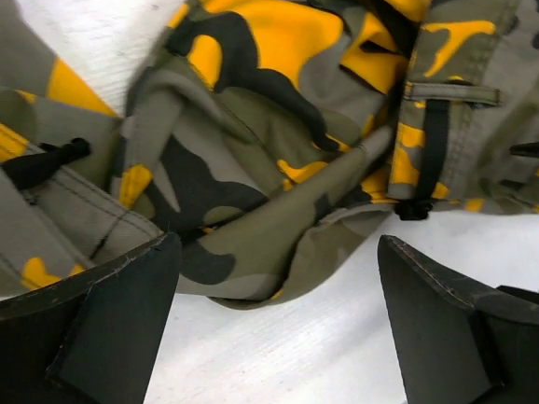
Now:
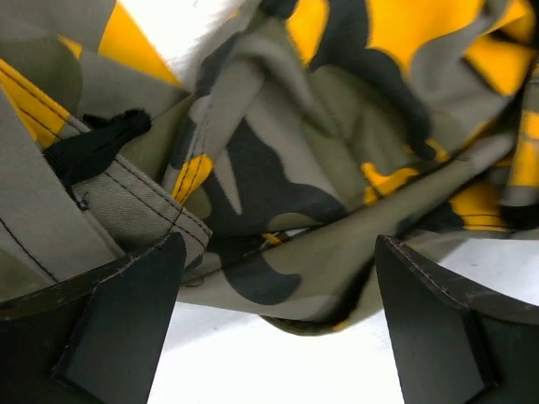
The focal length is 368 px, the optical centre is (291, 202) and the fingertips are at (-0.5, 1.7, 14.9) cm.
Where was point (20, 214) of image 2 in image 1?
out of view
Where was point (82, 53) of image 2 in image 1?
[35, 100]
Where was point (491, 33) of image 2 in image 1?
[360, 46]
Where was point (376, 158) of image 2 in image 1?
[288, 155]
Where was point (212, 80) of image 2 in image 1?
[132, 104]
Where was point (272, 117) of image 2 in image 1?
[196, 132]
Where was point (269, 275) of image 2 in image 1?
[207, 258]
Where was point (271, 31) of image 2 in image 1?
[178, 65]
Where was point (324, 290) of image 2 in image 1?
[260, 269]
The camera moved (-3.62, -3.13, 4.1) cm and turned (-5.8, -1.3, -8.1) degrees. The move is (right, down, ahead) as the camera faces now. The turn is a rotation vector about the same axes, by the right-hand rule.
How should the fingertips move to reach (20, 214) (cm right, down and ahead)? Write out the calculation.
In image 1: out of view, so can't triangulate
Estimated depth ≈ 12.9 cm
Right of the camera ≈ -9.7 cm
Down from the camera ≈ 0.4 cm
From the fingertips = (right, down, depth) - fingertips = (-9.7, 0.4, 12.9) - (-0.5, 1.7, 14.9) = (-9.2, -1.3, -2.0) cm
If I closed now, would that point be between the fingertips? no
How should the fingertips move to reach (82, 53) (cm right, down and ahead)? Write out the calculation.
In image 1: (35, 100)
Lens distortion: small
Without the rotation = (35, 100) rotated by (5.8, 1.3, 8.1) degrees = (57, 25)
Disparity in y = 25 - 53 = -28 px
Pixels from centre = 25 - 202 = -177 px
Depth = (focal length · move down - pixels from centre · move ahead) / disparity = (368 · (-3.13) - (-177) · 4.1) / (-28) = (-1151.84 - (-725.7)) / (-28) = -426.14 / (-28) = 15.2 cm
Right of the camera ≈ -8.8 cm
Down from the camera ≈ -6.2 cm
From the fingertips = (right, down, depth) - fingertips = (-8.8, -6.2, 15.2) - (-0.5, 1.7, 14.9) = (-8.3, -7.9, 0.3) cm
If I closed now, would that point be between the fingertips? no
